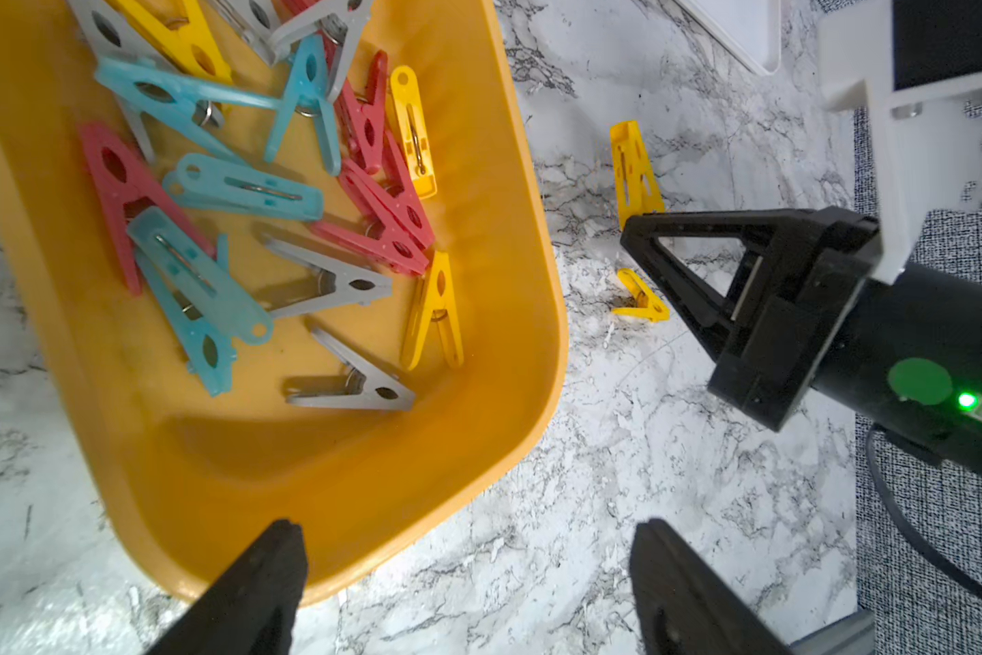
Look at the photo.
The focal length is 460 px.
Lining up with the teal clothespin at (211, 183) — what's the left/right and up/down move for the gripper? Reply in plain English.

I'd say 8.4 centimetres to the left and 4.5 centimetres up.

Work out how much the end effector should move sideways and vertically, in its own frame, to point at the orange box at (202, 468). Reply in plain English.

In the gripper's frame, pointing the fingers straight at the orange box at (202, 468) calls for a shift of 9.4 centimetres to the left and 4.6 centimetres down.

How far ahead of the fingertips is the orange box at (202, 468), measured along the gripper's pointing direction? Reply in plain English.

That'd be 5.9 centimetres.

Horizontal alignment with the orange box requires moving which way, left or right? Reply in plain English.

Left!

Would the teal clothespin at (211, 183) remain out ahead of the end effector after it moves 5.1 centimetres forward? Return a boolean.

True

